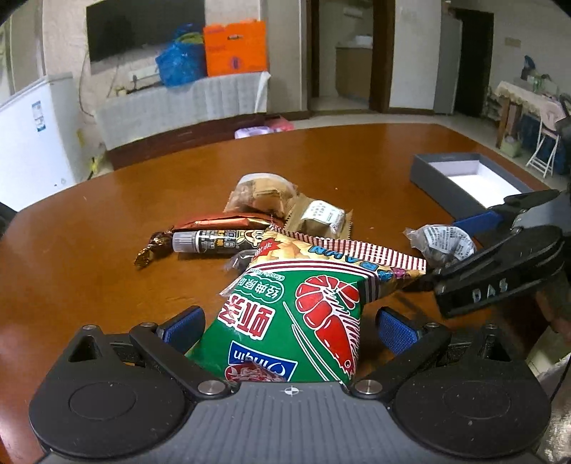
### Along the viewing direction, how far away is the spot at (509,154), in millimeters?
~1954 millimeters

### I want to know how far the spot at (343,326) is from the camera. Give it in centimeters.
~10.7 centimeters

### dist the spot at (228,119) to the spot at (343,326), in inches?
~75.0 inches

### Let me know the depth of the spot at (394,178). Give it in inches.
~14.8 inches

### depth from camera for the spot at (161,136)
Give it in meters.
~1.593 meters

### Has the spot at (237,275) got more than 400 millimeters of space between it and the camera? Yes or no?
no

